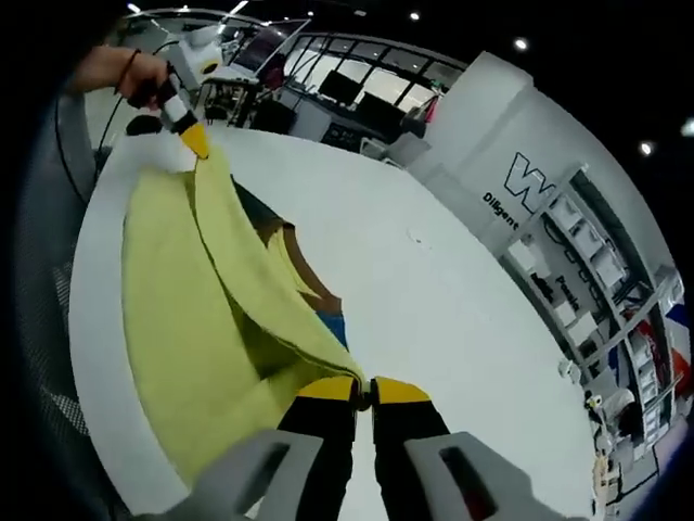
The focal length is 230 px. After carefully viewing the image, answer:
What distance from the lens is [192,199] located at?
21.0cm

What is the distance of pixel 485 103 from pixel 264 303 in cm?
283.7

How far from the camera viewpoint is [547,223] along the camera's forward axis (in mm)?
1839

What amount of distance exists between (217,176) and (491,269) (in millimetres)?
824

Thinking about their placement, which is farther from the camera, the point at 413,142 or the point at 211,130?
the point at 413,142

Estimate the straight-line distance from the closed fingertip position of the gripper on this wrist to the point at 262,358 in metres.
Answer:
0.088

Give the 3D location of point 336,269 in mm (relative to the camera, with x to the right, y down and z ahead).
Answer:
(-29, -2, 285)

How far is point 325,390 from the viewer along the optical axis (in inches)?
3.48

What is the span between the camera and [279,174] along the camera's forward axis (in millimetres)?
378

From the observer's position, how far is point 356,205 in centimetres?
45.1

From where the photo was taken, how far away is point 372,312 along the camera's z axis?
10.51 inches

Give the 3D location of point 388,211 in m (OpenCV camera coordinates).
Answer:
(0.068, -0.143, 0.529)

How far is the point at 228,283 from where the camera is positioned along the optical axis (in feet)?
0.566

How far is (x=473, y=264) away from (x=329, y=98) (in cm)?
282.2

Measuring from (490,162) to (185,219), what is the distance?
278.8 centimetres

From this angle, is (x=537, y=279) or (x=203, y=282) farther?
(x=537, y=279)

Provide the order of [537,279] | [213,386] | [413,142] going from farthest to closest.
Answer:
[413,142]
[537,279]
[213,386]

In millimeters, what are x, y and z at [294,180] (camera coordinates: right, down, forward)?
(-123, -169, 391)

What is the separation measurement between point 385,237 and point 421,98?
11.934ft

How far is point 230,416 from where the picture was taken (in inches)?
4.23

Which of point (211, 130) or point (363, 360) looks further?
point (211, 130)

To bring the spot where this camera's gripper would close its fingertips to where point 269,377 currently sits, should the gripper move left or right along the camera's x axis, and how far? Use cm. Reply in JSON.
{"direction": "left", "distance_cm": 7.8}

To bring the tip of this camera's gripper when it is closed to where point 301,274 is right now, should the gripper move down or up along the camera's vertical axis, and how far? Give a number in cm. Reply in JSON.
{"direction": "up", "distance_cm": 5.2}

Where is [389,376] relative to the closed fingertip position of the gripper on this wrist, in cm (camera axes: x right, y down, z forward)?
(1.9, 5.1, 8.7)

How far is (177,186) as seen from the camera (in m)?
0.209

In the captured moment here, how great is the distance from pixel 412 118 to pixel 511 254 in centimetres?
179.5

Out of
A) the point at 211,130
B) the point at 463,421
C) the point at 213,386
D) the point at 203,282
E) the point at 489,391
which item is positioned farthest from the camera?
the point at 211,130
